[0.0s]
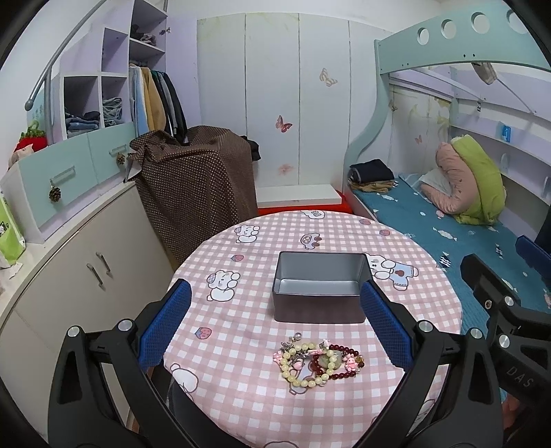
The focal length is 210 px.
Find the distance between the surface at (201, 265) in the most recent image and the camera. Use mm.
Roughly 419 mm.

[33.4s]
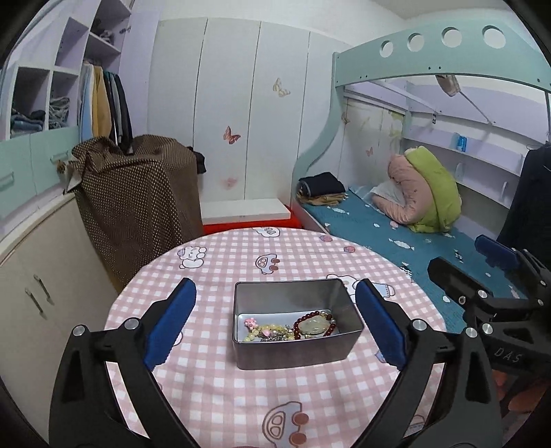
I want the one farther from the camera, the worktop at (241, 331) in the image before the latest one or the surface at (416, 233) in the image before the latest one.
The surface at (416, 233) in the image before the latest one.

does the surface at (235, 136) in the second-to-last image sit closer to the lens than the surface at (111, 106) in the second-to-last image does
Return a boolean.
False

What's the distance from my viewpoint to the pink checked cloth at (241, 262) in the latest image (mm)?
Roughly 410 mm.

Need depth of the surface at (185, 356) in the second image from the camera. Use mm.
Roughly 211 mm.

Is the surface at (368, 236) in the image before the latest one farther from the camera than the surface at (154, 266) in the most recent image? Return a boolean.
True

